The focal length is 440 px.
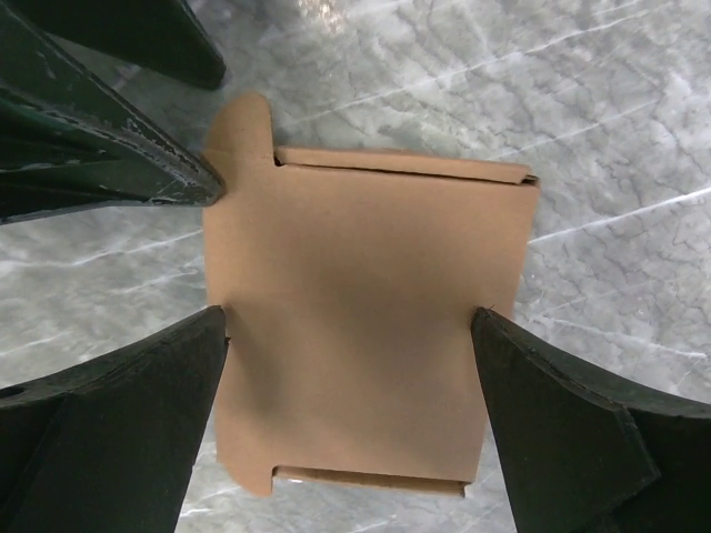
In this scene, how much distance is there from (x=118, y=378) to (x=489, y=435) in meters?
0.182

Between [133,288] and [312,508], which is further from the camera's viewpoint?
[312,508]

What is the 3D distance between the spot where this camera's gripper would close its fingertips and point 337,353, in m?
0.019

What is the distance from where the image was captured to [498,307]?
6.06 inches

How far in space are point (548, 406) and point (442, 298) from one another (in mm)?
67

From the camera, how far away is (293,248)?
14.7 centimetres

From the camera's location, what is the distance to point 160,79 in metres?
0.153

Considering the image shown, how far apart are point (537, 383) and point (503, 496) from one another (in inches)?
6.81

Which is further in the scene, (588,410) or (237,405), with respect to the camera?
(237,405)

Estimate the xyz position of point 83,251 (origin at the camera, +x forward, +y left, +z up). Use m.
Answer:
(0.171, 0.111, 0.005)

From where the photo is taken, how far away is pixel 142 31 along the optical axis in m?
0.131

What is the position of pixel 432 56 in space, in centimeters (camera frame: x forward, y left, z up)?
(15.7, -2.5, 7.5)

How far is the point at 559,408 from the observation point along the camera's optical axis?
84 mm

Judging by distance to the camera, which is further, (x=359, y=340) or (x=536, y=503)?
(x=359, y=340)

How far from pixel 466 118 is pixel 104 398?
145mm

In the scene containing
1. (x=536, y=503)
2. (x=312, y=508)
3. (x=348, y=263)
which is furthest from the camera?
(x=312, y=508)

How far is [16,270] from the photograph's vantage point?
172mm

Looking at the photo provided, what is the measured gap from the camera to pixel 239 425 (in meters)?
0.172

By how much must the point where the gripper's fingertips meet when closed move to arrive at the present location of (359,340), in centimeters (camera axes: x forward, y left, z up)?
(0.9, -0.4, -0.9)

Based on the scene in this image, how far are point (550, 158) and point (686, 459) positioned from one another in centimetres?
14.2

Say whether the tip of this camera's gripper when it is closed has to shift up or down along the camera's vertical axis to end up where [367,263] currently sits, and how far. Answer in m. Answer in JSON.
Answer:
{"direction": "up", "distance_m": 0.019}

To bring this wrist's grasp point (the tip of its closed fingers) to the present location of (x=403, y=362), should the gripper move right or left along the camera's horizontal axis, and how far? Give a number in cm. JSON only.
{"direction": "right", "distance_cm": 2.0}

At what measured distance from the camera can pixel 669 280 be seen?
195 millimetres

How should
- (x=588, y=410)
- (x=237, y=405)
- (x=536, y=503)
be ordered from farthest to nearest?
(x=237, y=405), (x=536, y=503), (x=588, y=410)

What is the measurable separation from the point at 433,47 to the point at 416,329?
101 mm

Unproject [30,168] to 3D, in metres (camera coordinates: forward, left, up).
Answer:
(0.099, 0.077, 0.022)

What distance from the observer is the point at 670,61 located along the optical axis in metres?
0.164
